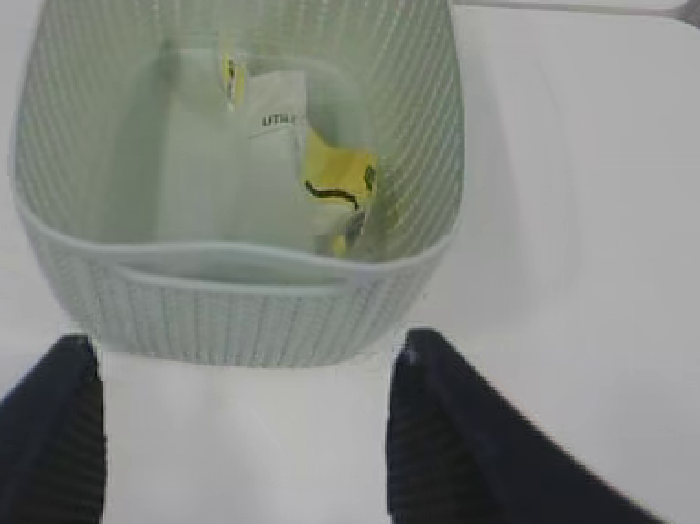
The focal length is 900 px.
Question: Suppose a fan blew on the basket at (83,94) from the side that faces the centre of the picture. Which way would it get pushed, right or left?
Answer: Left.

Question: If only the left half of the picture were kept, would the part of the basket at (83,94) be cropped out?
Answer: No.

